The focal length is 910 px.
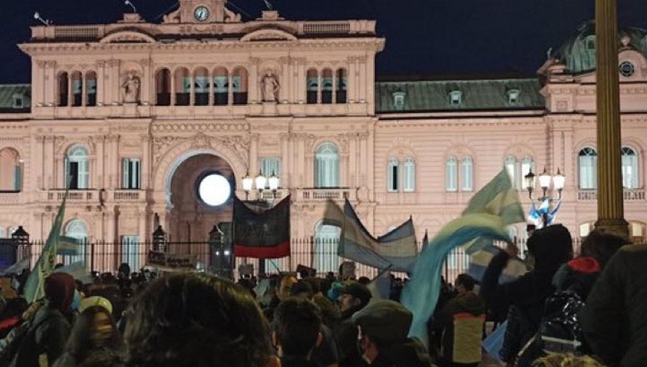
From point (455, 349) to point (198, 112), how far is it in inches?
1571

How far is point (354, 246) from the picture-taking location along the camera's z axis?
56.1ft

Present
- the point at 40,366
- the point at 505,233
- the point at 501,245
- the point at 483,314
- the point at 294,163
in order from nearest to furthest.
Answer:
the point at 40,366 → the point at 505,233 → the point at 483,314 → the point at 501,245 → the point at 294,163

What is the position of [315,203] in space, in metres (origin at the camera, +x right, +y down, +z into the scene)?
(-0.41, 1.03, 47.65)

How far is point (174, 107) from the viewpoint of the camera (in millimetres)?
49139

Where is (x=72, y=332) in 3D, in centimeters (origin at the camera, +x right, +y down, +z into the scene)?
(-153, 91, 550)

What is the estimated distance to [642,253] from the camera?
211 inches

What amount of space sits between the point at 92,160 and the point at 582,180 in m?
26.5

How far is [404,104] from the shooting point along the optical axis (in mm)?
51920

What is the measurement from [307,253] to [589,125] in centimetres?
1661

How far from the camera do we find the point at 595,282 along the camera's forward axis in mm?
5601

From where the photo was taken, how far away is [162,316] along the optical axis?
7.55 feet

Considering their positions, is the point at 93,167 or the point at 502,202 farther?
the point at 93,167

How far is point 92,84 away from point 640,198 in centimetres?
3048

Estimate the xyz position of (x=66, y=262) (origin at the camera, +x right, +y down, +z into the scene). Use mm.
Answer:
(-12320, 3767, 43291)

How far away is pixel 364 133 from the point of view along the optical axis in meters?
48.6

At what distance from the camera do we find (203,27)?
49.4 meters

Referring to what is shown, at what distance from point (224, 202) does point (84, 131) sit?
8.87 metres

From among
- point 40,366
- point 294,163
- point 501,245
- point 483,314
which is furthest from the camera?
point 294,163

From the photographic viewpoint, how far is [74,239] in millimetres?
25724

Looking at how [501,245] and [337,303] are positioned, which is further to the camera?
[501,245]

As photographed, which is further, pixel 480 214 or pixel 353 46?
pixel 353 46

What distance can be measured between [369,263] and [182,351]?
47.2 feet
